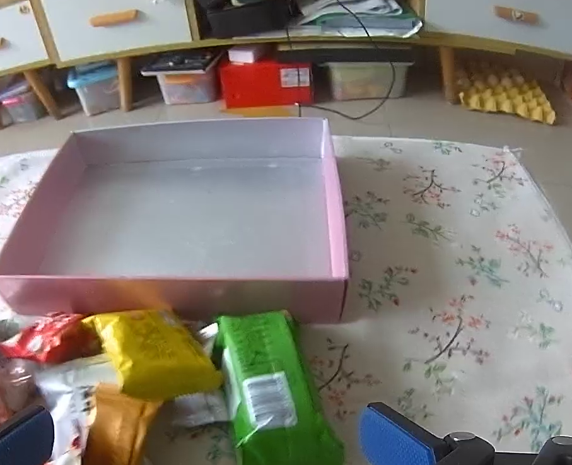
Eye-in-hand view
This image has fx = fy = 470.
Q: I want to know how far the spot at pixel (353,359) is from the green packet at pixel (270,396).
1. 4.5 cm 2. 8.2 cm
A: 2
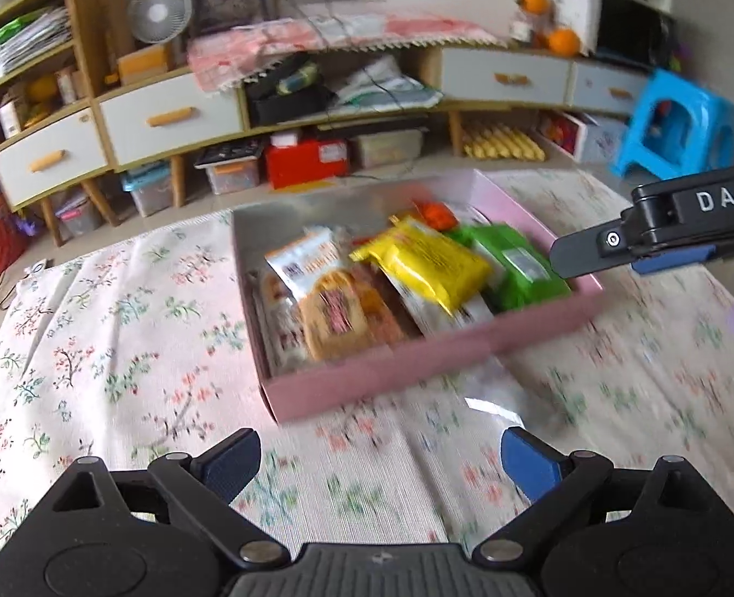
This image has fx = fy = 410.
Q: I want to know how far the spot at pixel (398,447) is from the shallow pink cardboard box at pixel (428,357).
1. 2.4 cm 2. 1.6 cm 3. 3.6 cm 4. 5.6 cm
A: 4
